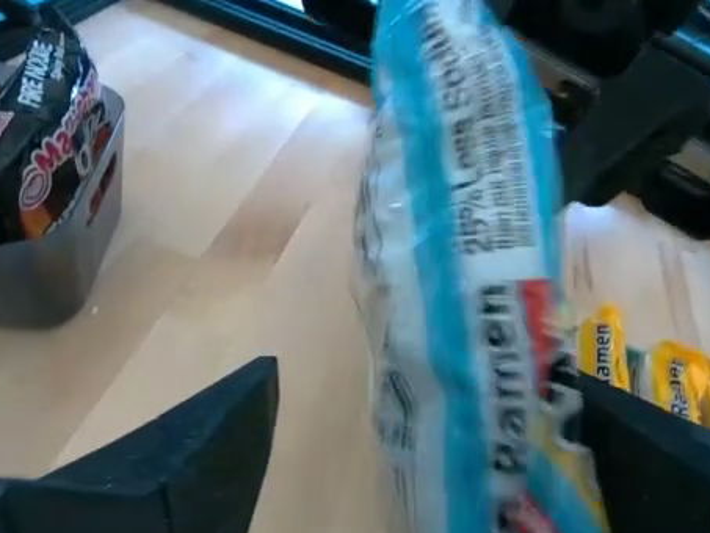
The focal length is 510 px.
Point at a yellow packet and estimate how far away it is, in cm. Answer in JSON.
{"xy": [676, 370], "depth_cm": 24.5}
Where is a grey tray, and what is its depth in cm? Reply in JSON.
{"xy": [25, 287], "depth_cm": 26.1}
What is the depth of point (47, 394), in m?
0.27
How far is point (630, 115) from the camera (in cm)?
14.9
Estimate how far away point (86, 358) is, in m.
0.29
